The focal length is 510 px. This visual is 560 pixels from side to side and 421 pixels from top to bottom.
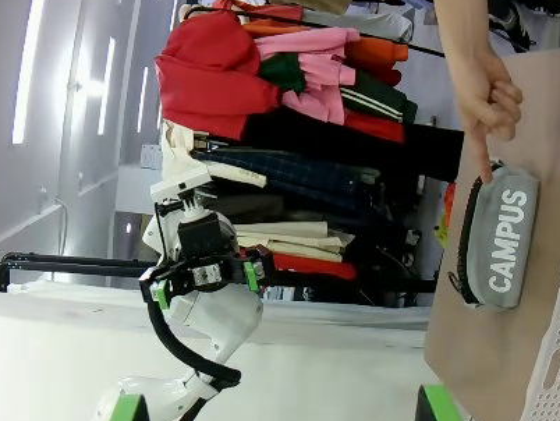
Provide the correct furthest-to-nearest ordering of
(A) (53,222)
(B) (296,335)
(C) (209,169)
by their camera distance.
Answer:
(A) (53,222) → (B) (296,335) → (C) (209,169)

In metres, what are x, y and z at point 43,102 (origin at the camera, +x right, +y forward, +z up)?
(-1.521, 2.992, 0.725)

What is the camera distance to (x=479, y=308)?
771mm

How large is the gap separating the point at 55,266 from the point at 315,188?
110.1 centimetres

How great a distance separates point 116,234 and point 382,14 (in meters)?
3.413

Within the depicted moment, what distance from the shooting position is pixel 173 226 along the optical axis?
635mm

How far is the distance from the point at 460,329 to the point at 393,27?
8.461ft

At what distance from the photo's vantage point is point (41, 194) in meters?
3.131

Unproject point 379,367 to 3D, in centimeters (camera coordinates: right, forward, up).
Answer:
(39.9, 191.9, -62.0)

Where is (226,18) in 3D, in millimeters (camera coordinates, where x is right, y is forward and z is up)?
(-186, 1681, 673)

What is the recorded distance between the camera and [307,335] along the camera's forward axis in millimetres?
1988

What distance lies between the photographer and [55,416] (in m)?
1.721

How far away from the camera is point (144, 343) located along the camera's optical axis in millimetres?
1745

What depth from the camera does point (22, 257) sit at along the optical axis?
1929mm

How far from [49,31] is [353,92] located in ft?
7.313

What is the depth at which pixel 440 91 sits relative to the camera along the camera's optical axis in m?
2.595

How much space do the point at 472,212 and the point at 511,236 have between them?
0.218 feet

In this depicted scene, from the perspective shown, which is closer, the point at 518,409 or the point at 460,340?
the point at 518,409

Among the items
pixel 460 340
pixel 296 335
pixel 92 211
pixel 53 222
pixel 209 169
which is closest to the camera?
pixel 460 340

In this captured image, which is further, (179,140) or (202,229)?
(179,140)

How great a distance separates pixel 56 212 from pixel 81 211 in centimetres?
61.6

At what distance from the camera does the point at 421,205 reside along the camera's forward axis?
2979 mm

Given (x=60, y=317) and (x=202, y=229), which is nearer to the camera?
(x=202, y=229)
